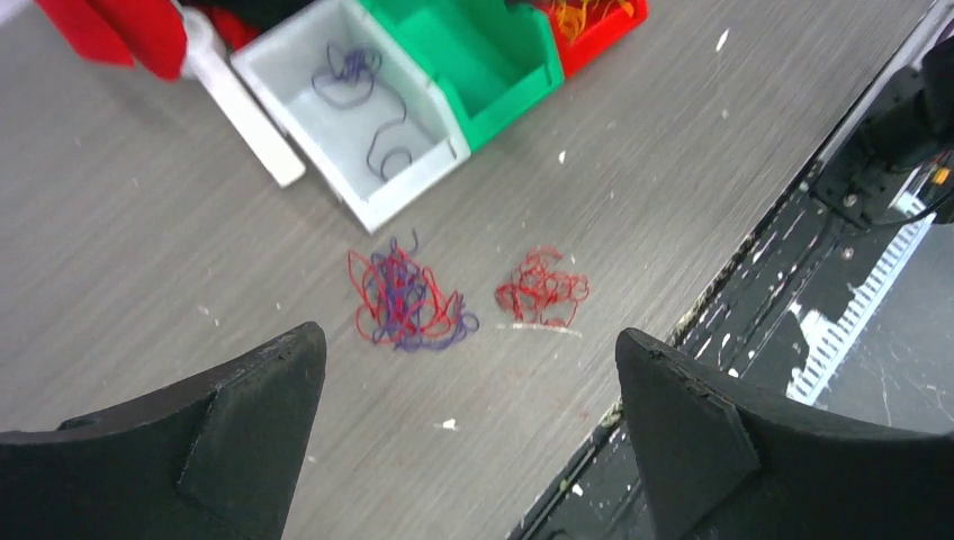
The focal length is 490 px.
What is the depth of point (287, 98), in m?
0.475
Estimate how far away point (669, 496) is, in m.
0.107
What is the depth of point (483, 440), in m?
0.428
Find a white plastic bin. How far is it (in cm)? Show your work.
Location: (279, 62)
Edge pixels: (302, 147), (409, 56)
Size in the image = √((409 − 302)² + (147 − 56)²) = 140 px
True size ≈ 12.0 cm
Depth = focal length × true size ÷ size in the image = 490 × 12.0 ÷ 140 = 42.0 cm
